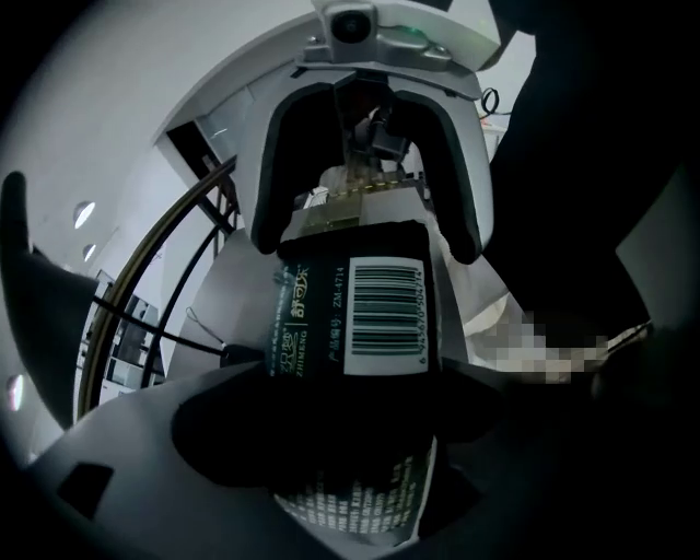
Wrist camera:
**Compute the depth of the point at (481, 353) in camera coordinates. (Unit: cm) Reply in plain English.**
I'd estimate 45.0cm.

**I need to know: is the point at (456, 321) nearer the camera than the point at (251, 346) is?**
yes

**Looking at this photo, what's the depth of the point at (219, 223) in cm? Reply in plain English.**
It's 73.1cm away.

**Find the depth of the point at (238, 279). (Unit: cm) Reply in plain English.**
About 48.2cm.

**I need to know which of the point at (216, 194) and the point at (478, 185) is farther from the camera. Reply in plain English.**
It would be the point at (216, 194).

